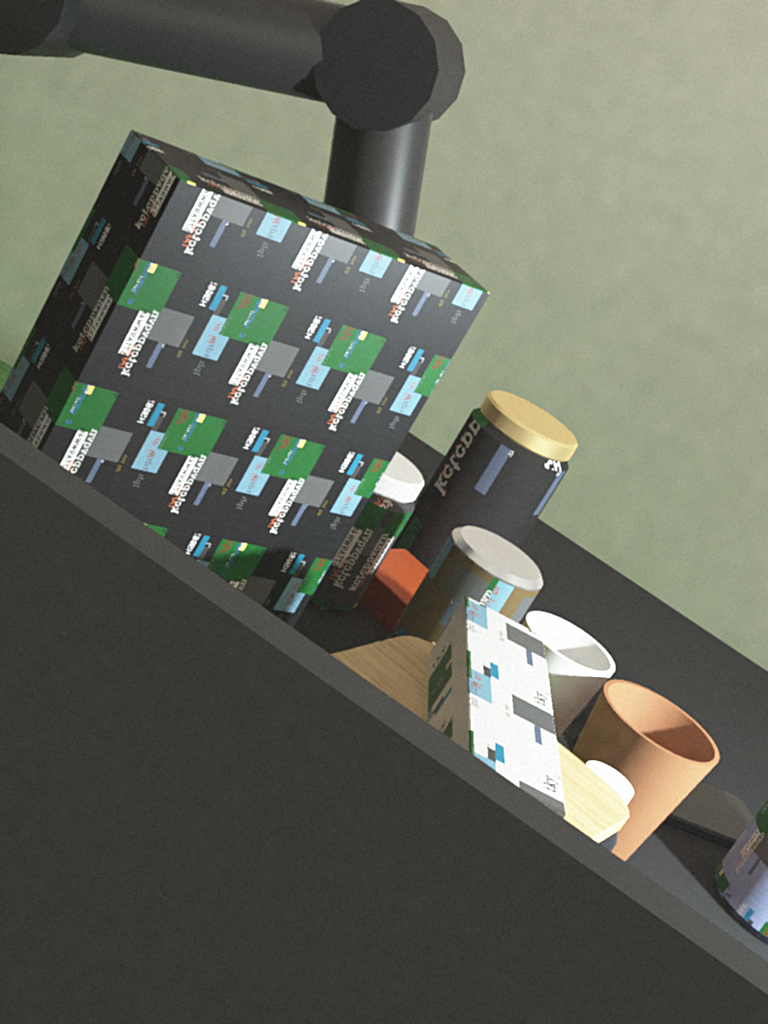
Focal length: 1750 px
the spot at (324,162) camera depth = 3657 mm
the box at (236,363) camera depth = 867 mm
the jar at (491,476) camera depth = 1284 mm
